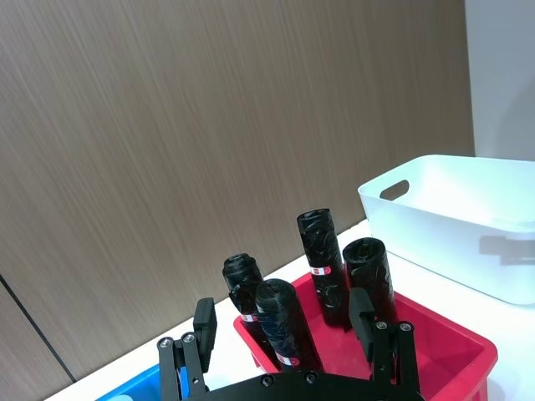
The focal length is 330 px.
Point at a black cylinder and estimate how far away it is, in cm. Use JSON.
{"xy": [281, 317], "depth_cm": 29.5}
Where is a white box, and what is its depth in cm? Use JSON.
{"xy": [461, 223], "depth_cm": 40.6}
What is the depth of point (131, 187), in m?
0.50
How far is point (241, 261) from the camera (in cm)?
38.2
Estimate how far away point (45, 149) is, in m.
0.45
